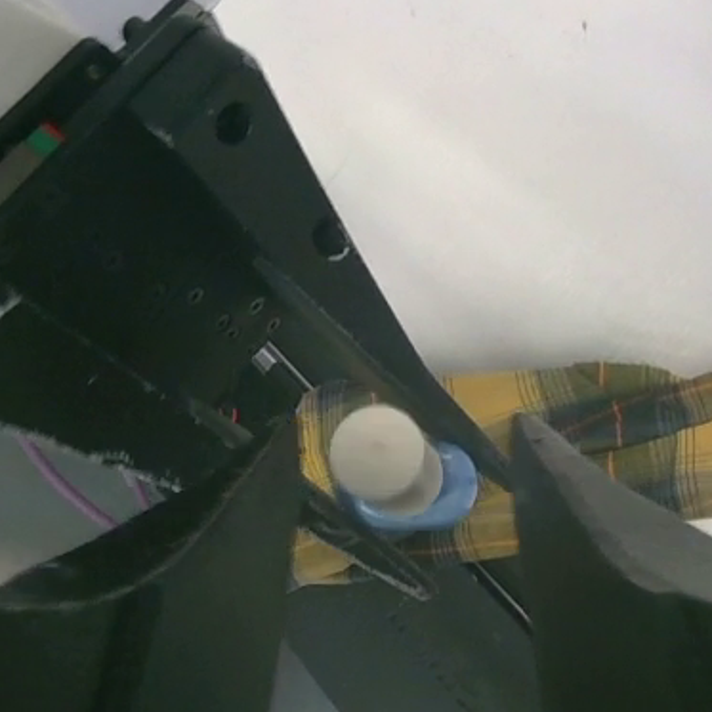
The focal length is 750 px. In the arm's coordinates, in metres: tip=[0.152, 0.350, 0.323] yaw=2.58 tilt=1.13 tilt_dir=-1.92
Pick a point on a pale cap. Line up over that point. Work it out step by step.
Pale cap: pixel (384, 453)
Spot straight below the gripper: (443, 437)
Error right in the image ≈ -0.010 m
Error up in the image ≈ -0.004 m
Image right, in the arm's axes = (cos(yaw), sin(yaw)) = (cos(2.58), sin(2.58)) = (-0.846, 0.533)
Image up, in the arm's axes = (-sin(yaw), cos(yaw)) = (-0.533, -0.846)
Move = error right × image right + error up × image up = -0.010 × (-0.846, 0.533) + (-0.004) × (-0.533, -0.846) = (0.011, -0.002) m
Goal = tip + move = (0.152, 0.350) + (0.011, -0.002) = (0.163, 0.348) m
Distance to move = √(0.011² + (-0.002)²) = 0.011 m
Lined up already (within 0.02 m)? 0.011 < 0.02, so yes
